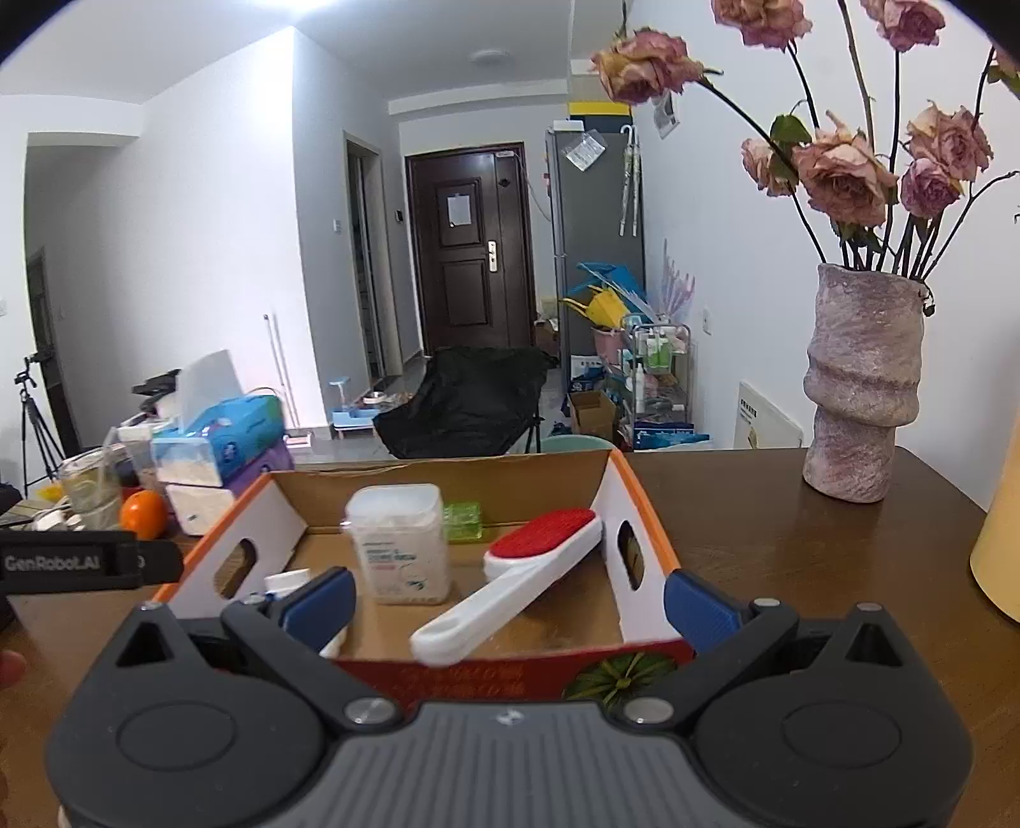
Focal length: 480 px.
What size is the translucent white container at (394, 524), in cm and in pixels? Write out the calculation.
Actual span ~ 8.9 cm
Opposite edges: (392, 485), (401, 603)
Span in pixels = sqrt((401 - 392)**2 + (603 - 485)**2) = 118 px
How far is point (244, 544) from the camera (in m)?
0.346
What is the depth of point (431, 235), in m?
4.310
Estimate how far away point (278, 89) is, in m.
1.898
